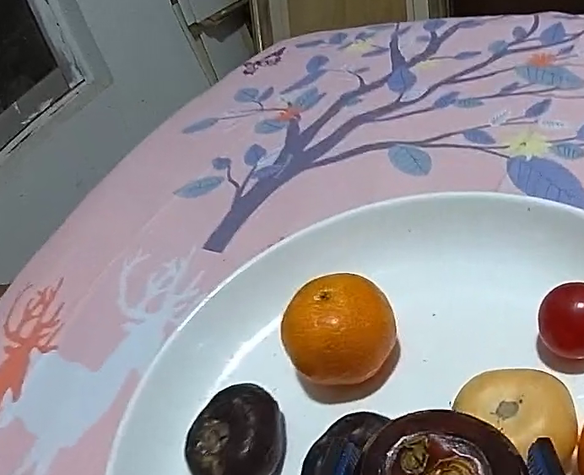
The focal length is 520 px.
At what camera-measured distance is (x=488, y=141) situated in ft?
1.088

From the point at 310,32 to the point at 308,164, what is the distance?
118.9cm

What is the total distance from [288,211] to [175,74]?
4.226 feet

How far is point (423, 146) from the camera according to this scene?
0.353 meters

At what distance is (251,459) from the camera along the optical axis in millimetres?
188

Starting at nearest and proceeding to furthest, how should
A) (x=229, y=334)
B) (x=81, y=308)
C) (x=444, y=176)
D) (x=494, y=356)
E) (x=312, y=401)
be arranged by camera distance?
(x=494, y=356), (x=312, y=401), (x=229, y=334), (x=444, y=176), (x=81, y=308)

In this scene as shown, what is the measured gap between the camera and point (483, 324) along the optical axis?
21.0cm

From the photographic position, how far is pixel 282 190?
375mm

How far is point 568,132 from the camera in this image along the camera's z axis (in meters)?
0.309

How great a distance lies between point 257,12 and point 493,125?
1.370 metres

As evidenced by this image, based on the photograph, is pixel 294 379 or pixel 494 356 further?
pixel 294 379

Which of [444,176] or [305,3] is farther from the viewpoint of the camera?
[305,3]

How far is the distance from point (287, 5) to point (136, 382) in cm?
139.7

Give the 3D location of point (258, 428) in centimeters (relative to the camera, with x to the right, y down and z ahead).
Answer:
(-1.5, 7.3, 19.5)

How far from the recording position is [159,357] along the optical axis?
0.237m

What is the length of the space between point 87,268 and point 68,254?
0.156 ft

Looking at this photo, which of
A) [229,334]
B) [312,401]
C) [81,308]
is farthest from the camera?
[81,308]

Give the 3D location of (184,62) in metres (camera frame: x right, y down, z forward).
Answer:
(-0.349, -0.526, 1.505)

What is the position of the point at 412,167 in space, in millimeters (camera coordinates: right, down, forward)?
(78, -47, 337)

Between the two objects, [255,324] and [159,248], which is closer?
[255,324]

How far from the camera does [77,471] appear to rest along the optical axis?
0.255 meters

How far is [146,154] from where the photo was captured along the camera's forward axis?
0.537m

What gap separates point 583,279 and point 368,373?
10.0 cm
